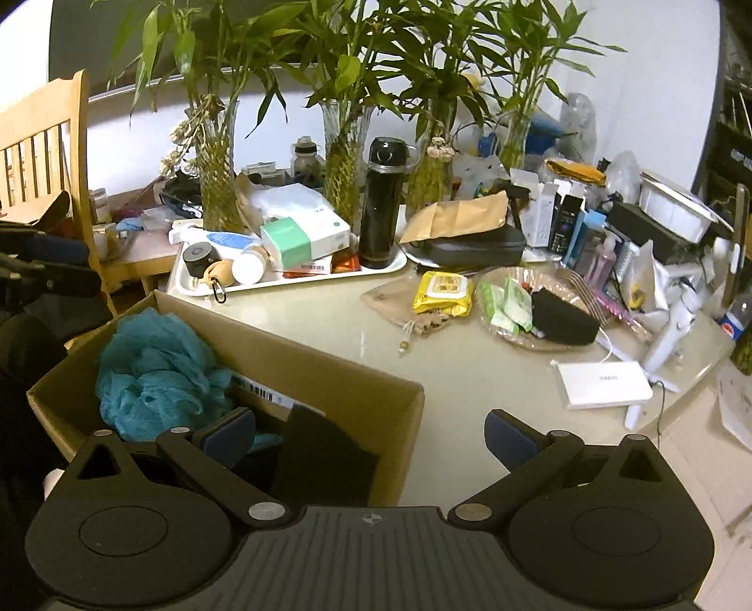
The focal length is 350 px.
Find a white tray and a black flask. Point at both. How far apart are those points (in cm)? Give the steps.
White tray: pixel (186, 283), depth: about 56.5 cm
Black flask: pixel (387, 158), depth: about 52.2 cm
Offset in the image plane: about 40.5 cm
Depth offset = 56.5 - 52.2 = 4.3 cm
Straight-line distance = sqrt(offset in the image plane^2 + depth offset^2) = sqrt(40.5^2 + 4.3^2) = 40.7 cm
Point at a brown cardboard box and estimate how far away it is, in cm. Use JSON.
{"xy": [374, 406], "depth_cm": 25.0}
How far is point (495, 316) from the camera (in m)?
0.537
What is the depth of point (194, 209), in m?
0.791
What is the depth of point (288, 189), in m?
0.709
